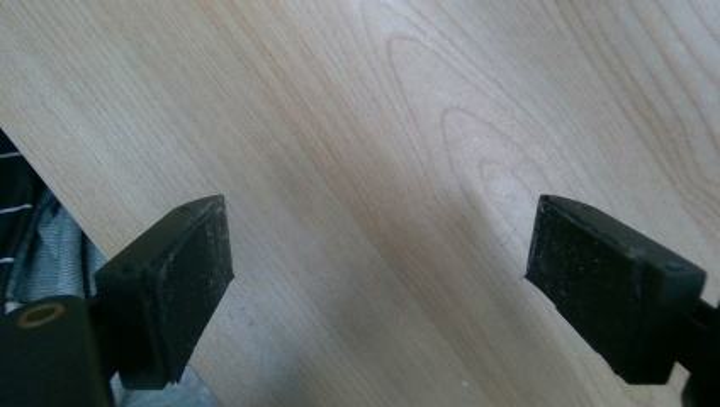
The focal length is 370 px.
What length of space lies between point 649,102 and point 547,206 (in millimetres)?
68

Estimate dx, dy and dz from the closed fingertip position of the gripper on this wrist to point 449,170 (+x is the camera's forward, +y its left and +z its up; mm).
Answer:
(13, -22, 18)

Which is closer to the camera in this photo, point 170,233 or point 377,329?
point 170,233

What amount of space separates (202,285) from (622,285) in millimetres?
84

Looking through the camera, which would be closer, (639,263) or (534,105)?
(639,263)

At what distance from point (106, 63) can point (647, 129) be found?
18.5 cm

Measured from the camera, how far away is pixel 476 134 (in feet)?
0.406

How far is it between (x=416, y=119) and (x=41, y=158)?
135 mm

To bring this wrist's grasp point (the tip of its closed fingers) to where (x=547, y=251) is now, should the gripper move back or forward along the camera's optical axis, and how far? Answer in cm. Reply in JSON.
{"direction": "back", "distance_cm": 2.3}

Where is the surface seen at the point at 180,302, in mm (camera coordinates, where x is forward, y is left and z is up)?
(70, 34, -19)

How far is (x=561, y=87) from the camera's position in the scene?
121 mm

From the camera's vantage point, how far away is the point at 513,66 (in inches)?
4.77

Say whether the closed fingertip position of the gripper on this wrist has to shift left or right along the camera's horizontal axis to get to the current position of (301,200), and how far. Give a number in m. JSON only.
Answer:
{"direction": "left", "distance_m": 0.029}

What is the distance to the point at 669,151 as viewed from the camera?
0.398 ft

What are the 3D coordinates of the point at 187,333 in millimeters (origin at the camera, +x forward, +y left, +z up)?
(73, 34, -26)

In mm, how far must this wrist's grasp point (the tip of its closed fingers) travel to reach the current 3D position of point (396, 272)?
25

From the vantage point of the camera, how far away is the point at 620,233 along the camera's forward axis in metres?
0.074

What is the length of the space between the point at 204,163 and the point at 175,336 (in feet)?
0.246

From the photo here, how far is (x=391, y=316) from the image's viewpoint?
0.131 meters

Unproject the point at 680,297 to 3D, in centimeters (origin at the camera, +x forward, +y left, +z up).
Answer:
(6.2, -5.5, -1.6)

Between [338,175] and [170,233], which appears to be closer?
[170,233]

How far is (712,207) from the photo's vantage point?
0.122 meters

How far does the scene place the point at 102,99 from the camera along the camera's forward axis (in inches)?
5.09

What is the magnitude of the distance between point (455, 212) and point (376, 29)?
67mm

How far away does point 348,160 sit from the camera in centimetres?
12.7
